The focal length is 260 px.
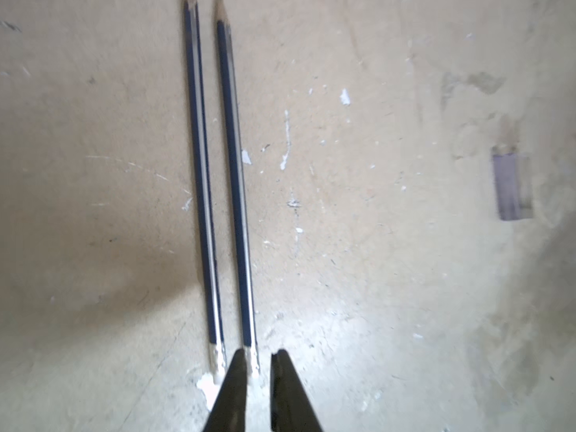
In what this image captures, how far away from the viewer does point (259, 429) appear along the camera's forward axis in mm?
140

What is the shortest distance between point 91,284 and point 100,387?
0.143 ft

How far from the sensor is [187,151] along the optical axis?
12.4 centimetres

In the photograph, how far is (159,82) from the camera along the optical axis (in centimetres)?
11.9

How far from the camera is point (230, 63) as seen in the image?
0.130 m

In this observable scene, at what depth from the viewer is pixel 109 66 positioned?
0.362ft

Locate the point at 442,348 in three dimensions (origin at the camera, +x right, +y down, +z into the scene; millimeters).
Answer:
(106, 87, 197)

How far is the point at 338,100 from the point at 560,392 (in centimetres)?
30.7

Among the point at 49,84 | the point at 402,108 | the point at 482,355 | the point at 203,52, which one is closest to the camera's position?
the point at 49,84

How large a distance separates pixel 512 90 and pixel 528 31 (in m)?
0.050

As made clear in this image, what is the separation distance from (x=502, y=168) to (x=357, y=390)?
18.7 cm

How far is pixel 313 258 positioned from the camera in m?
0.153

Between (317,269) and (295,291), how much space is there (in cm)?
1.8

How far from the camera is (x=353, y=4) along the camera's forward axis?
165 millimetres

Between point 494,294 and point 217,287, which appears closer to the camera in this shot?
point 217,287

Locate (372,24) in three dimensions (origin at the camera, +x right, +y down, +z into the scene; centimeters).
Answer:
(5.1, -11.0, 17.0)

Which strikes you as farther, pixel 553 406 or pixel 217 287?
pixel 553 406

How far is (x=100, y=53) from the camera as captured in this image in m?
0.109

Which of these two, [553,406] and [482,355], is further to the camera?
[553,406]

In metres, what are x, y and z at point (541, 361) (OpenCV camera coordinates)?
(0.209, 0.113, 0.244)

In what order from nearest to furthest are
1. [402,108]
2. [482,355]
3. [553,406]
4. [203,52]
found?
[203,52]
[402,108]
[482,355]
[553,406]

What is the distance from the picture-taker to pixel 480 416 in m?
0.213

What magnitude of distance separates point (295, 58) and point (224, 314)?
135mm
